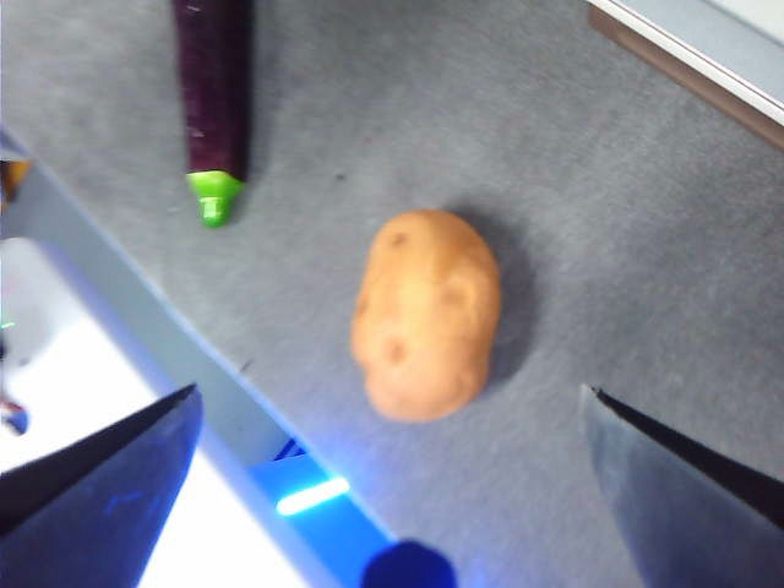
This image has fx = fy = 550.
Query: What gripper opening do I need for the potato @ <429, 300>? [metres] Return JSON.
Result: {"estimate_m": 0.060}
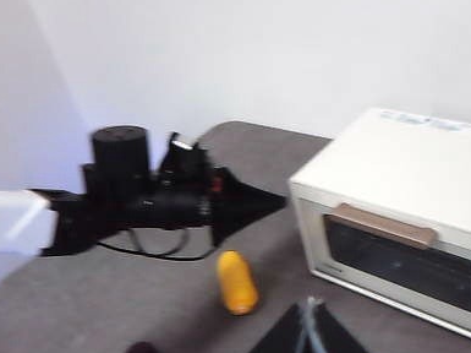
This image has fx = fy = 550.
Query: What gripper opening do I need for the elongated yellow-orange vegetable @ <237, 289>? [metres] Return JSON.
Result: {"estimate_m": 0.047}
